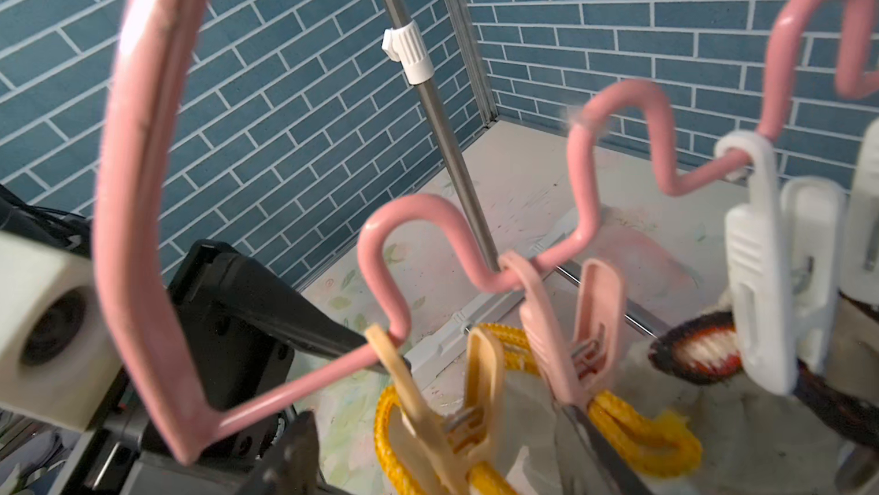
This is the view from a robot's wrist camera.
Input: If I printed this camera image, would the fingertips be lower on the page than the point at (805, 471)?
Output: No.
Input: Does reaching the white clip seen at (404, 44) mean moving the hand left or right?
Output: Left, no doubt.
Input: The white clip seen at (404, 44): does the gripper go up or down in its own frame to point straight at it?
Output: The gripper should go up.
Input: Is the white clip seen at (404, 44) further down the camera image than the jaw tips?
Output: No.
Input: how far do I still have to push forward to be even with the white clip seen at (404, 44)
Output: About 33.4 cm, forward only.
